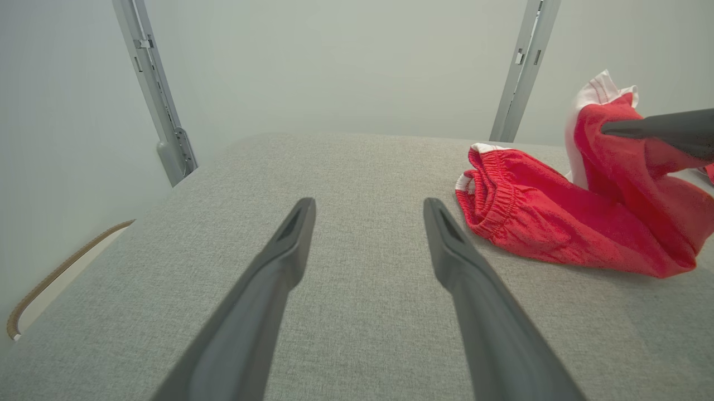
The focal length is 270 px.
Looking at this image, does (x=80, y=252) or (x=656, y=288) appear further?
(x=80, y=252)

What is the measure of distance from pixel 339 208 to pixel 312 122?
58.1 centimetres

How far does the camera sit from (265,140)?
0.500m

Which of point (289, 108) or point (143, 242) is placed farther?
point (289, 108)

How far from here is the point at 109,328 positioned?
0.671 ft

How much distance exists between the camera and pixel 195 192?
35.6 cm

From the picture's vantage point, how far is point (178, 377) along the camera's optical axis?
0.164 ft

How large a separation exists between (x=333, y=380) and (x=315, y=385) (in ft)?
0.041

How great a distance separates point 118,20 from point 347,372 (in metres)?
0.840

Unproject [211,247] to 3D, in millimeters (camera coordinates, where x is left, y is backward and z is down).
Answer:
(144, -269, 54)

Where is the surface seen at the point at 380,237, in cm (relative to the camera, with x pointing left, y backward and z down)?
(-2.4, -27.6, 4.6)

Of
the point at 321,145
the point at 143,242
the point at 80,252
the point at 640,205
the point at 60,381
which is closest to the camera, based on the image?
the point at 60,381

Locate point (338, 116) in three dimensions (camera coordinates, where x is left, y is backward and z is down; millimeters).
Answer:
(54, -813, -227)

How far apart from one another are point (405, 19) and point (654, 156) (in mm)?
619

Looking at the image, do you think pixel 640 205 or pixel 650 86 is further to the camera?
pixel 650 86

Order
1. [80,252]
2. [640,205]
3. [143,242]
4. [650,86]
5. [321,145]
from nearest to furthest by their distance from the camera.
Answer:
1. [640,205]
2. [143,242]
3. [321,145]
4. [80,252]
5. [650,86]

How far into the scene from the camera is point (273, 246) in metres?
0.083

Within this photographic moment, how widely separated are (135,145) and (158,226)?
1.695 ft

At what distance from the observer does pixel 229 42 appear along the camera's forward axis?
72.5 cm

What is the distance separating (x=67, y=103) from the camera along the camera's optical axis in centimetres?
49.3

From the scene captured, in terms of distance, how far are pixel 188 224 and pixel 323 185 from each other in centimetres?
15.9

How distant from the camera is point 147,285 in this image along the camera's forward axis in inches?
9.23

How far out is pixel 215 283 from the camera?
23.6 centimetres
